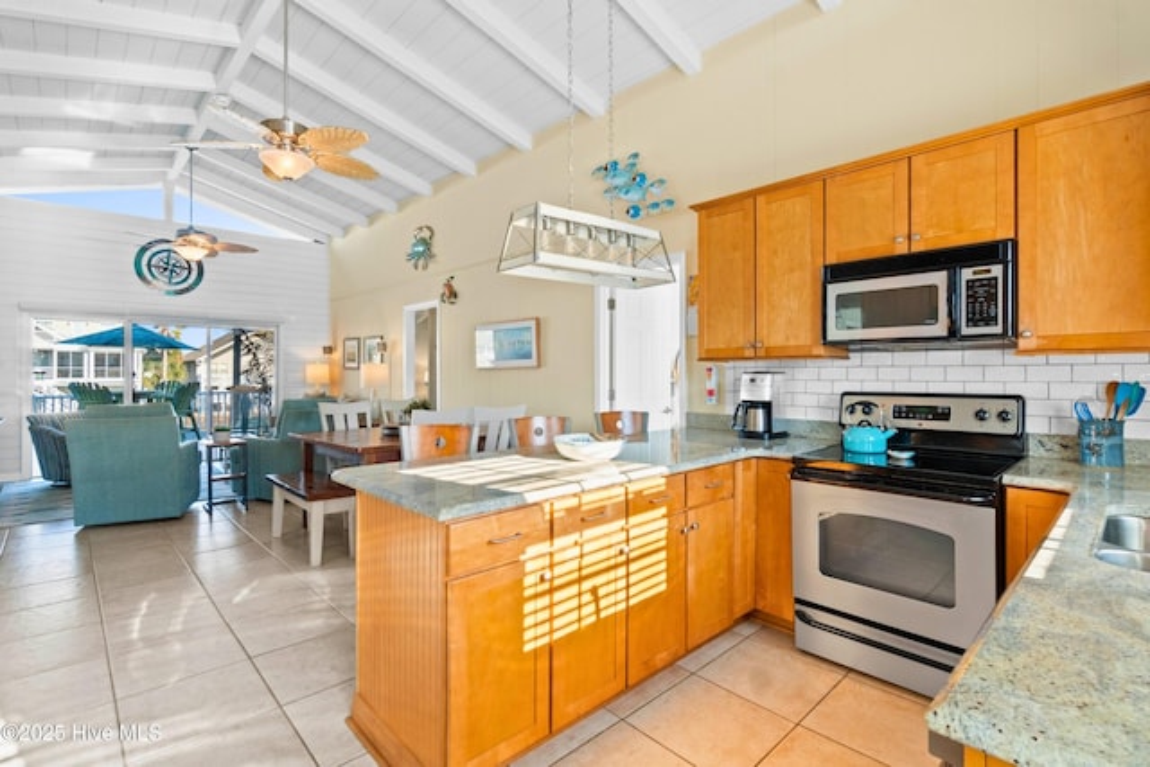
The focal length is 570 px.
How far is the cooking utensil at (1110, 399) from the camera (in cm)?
230.7
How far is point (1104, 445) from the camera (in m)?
2.240
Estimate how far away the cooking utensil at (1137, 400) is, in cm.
221.5
